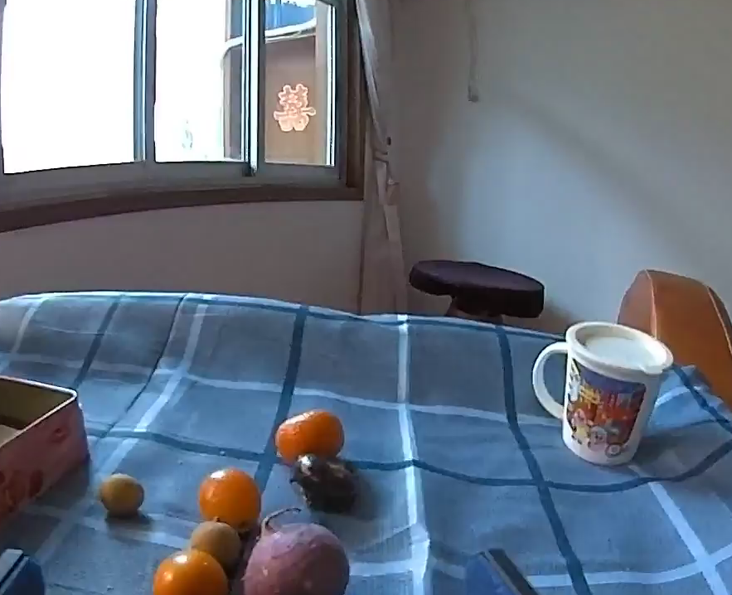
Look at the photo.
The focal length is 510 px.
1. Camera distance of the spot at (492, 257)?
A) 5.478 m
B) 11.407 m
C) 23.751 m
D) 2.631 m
D
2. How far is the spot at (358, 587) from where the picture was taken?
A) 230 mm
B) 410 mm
A
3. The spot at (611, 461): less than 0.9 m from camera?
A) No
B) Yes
B
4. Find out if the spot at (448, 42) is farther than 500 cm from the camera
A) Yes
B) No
B
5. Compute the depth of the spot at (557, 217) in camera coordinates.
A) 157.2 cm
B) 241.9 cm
B
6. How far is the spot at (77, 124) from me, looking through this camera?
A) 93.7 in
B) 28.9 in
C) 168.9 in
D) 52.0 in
D
